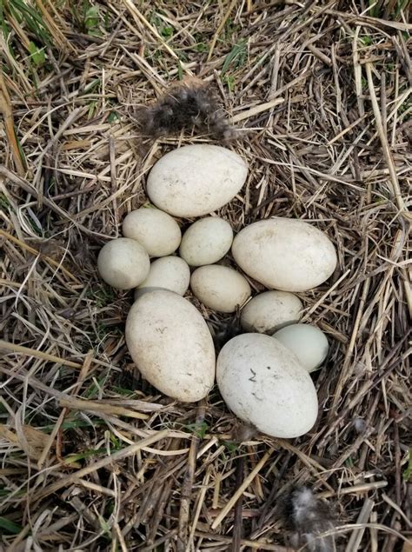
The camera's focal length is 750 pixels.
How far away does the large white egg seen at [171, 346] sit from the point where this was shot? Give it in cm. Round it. 68 cm.
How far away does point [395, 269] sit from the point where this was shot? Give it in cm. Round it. 75 cm.
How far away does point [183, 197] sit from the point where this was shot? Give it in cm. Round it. 77 cm.
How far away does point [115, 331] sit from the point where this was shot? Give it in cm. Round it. 74 cm.
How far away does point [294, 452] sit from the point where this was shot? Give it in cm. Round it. 68 cm.
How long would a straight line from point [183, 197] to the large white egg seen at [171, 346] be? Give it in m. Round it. 0.17 m.
